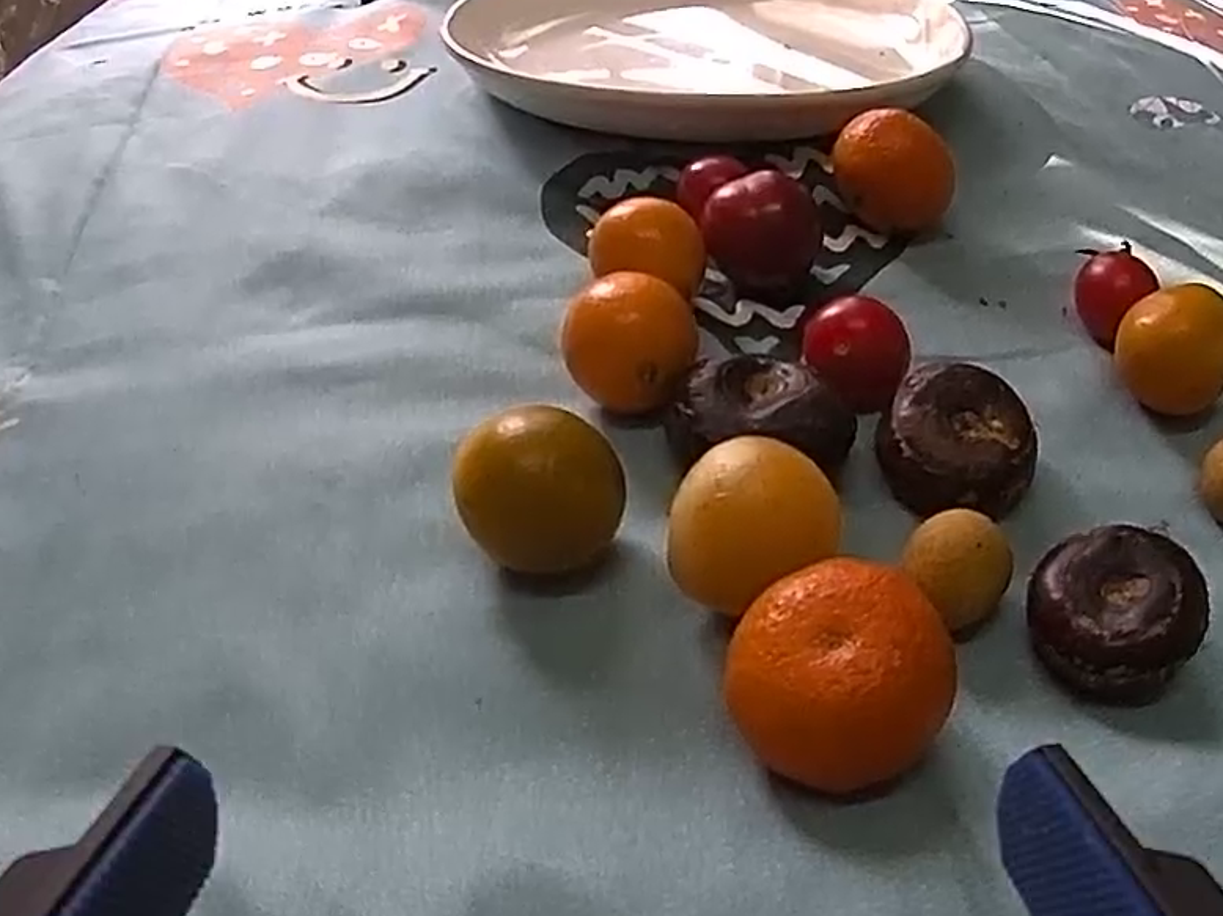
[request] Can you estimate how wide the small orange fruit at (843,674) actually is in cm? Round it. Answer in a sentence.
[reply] The width across the small orange fruit at (843,674) works out to 4 centimetres.
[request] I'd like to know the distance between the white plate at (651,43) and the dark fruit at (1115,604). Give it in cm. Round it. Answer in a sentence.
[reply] Taking depth into account, the white plate at (651,43) and the dark fruit at (1115,604) are 39 centimetres apart.
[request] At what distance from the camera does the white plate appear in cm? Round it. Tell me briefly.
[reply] The depth of the white plate is 47 centimetres.
